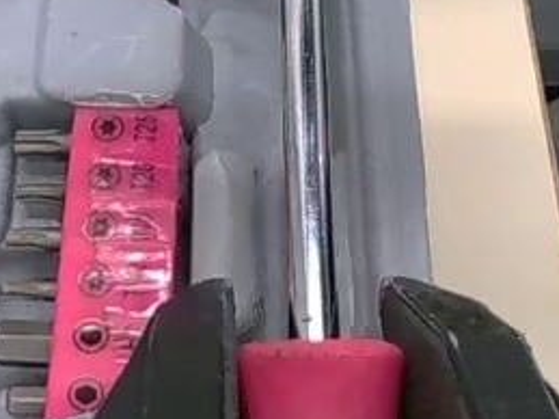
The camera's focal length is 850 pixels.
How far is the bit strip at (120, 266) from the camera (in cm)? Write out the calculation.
True size ≈ 1.7 cm
Edges: (58, 260), (178, 272)
Size in the image = √((178 − 58)² + (272 − 260)²) = 121 px
Distance = focal length × true size / size in the image = 850 × 1.7 / 121 = 11.9 cm
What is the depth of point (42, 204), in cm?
12.5
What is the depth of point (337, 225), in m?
0.12
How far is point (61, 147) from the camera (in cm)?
12.6
